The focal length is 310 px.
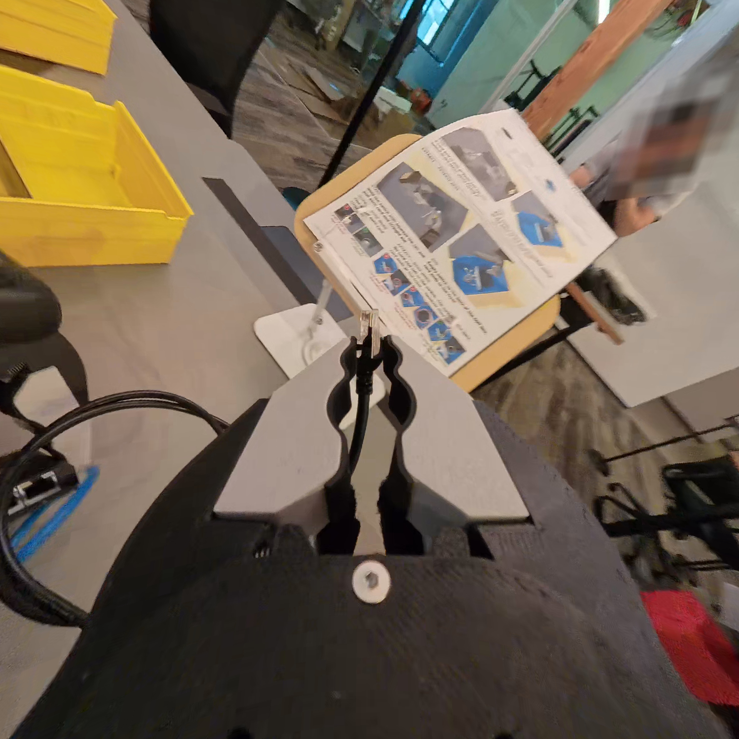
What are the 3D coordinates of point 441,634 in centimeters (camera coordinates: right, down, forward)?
(1.0, 3.8, 4.4)

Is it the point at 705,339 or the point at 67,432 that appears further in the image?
the point at 705,339

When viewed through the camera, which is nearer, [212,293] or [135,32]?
[212,293]

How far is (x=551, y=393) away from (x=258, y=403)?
340.2 cm

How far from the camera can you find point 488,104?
3205mm

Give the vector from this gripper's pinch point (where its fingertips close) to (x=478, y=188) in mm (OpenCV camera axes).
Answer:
(151, -235, 277)

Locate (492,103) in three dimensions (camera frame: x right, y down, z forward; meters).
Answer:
(1.274, -2.745, 3.203)

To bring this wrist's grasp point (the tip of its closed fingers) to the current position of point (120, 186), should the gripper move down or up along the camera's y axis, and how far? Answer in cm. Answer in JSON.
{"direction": "up", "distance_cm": 27.1}

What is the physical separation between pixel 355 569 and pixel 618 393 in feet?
17.061

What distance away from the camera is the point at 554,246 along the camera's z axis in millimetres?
434

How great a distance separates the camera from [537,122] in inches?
80.78

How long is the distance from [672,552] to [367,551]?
370.4 cm

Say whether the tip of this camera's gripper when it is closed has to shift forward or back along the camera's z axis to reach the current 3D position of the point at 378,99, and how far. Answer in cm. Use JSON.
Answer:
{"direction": "forward", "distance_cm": 307.8}

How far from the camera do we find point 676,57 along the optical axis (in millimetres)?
2456

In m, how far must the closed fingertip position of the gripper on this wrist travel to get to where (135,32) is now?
1.150

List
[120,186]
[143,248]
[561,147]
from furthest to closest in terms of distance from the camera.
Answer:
[561,147] → [120,186] → [143,248]

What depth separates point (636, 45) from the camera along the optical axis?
2.784m

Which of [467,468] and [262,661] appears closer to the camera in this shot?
[262,661]

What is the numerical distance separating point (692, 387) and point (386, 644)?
606.3 centimetres

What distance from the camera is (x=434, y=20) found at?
446.5 cm

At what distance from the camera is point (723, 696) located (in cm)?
163.3

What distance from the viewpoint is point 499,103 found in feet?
4.518

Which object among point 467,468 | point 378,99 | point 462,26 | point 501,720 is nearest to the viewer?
point 501,720

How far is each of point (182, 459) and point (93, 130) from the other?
0.484m

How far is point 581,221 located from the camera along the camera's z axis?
481mm

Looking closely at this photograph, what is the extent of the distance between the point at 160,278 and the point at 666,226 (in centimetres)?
457.9

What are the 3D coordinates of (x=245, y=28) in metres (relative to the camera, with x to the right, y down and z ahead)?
(-0.375, -1.035, 0.941)
